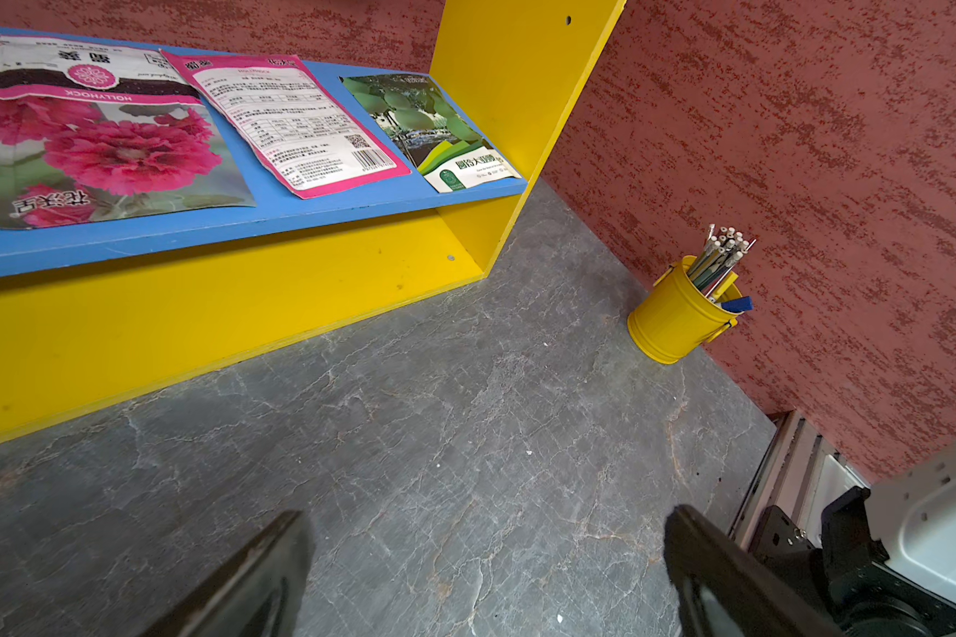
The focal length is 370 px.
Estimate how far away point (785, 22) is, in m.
0.469
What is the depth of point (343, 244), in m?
0.422
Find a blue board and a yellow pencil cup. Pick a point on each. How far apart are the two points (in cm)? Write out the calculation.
Blue board: pixel (134, 238), depth ~ 19.4 cm
Yellow pencil cup: pixel (678, 320), depth ~ 48.1 cm
Difference across the image ~ 43.7 cm
Depth difference = 48.1 - 19.4 = 28.7 cm
Distance = sqrt(difference across the image**2 + depth difference**2) = sqrt(43.7**2 + 28.7**2) = 52.3 cm
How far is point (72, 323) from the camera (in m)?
0.281
